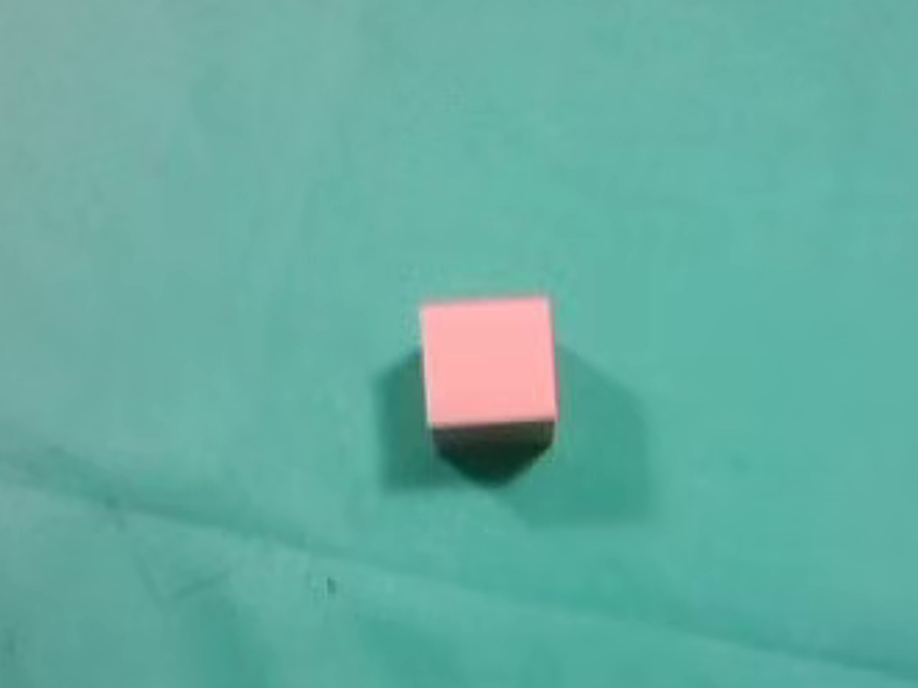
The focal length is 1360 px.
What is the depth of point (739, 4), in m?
0.370
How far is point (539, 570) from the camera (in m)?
0.345
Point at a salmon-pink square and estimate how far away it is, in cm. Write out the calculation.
Pixel: (489, 364)
Opposite edges: (486, 301), (493, 440)
Size in the image = √((493 − 486)² + (440 − 301)²) = 139 px
Actual size ≈ 3.3 cm
Distance = focal length × actual size / size in the image = 1360 × 3.3 / 139 = 32.3 cm
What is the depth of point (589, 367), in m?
0.353
